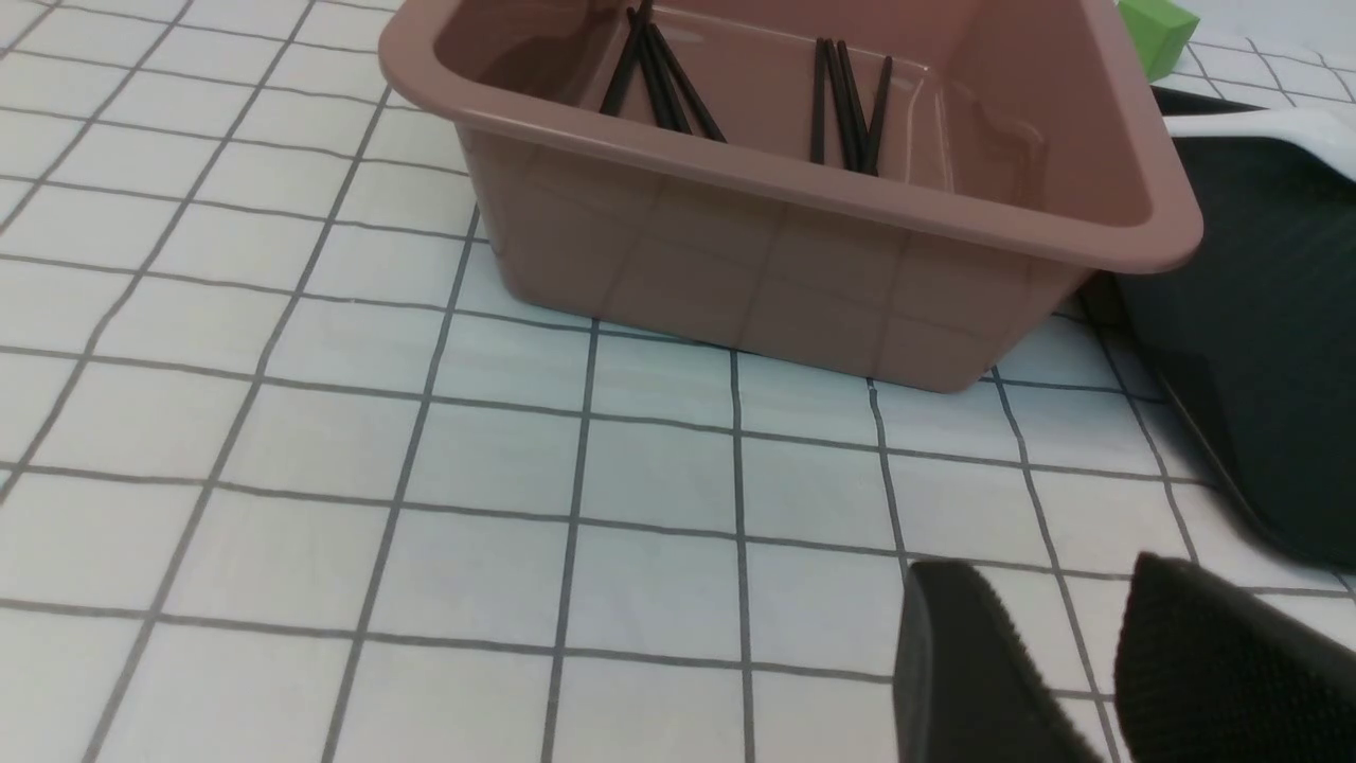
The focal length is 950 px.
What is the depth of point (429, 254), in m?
0.320
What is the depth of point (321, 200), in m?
0.330
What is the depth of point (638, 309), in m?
0.298
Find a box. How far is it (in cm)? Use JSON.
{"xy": [794, 265], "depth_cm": 26.7}
